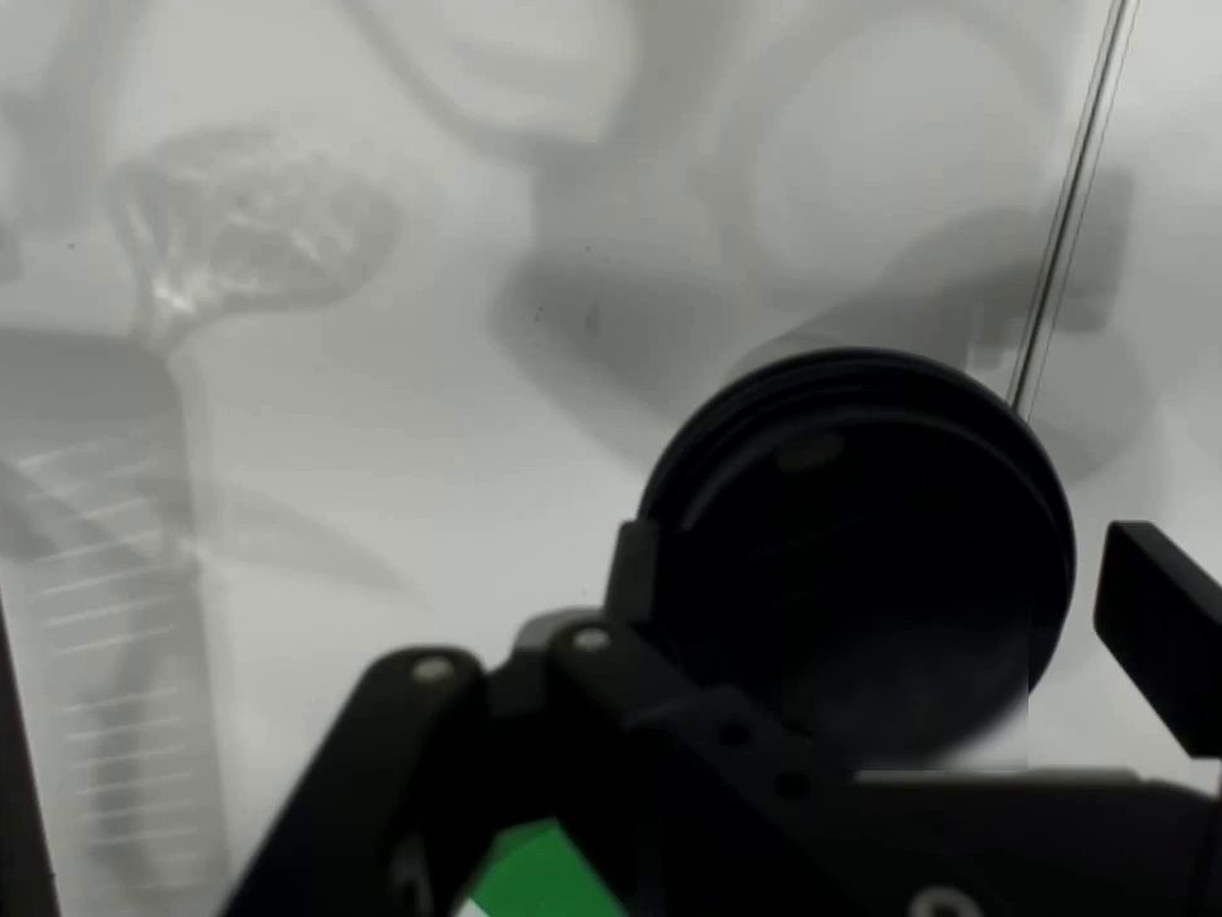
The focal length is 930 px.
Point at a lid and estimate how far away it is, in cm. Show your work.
Pixel: (857, 508)
Edges: (675, 438), (1052, 652)
Size in pixels = sqrt((1052 - 675)^2 + (652 - 438)^2) = 434 px
True size ≈ 7.7 cm
Distance from the camera = focal length * true size / size in pixels = 930 * 7.7 / 434 = 16.5 cm
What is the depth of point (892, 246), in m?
0.241
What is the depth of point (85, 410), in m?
0.253
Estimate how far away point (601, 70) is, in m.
0.226
